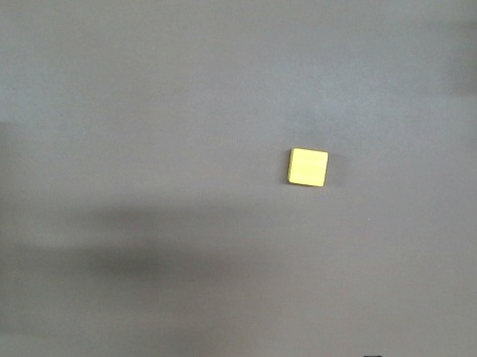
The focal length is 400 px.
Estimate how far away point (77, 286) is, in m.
0.65
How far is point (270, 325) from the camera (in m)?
0.67
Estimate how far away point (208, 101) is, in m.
0.60
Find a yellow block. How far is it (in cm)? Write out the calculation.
Location: (307, 169)
Opposite edges: (289, 165), (326, 169)
Size in pixels = √((326 - 289)² + (169 - 165)²) = 37 px
Real size ≈ 5.3 cm
Distance = focal length · real size / size in pixels = 400 · 5.3 / 37 = 57.3 cm
